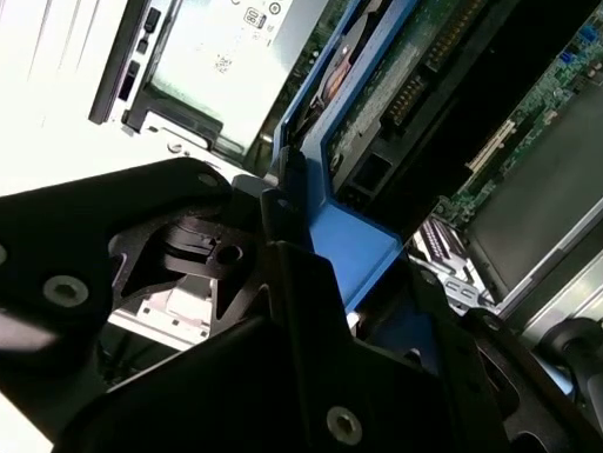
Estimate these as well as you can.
> What distance separates pixel 265,306 from the camera?
3.6 inches
> Depth-wise, which is further back, pixel 521,121 or pixel 105,41?
Pixel 521,121
> In this picture, how far from the camera is pixel 325,225?
5.0 inches
> How far is pixel 369,50 from where the picture was taken?
6.2 inches
> depth of pixel 37,221
3.0 inches
> I'd like the distance from the camera to pixel 501,6.
4.2 inches
> What's the as-the-crow-flies distance from pixel 369,50 to pixel 325,225?
2.7 inches
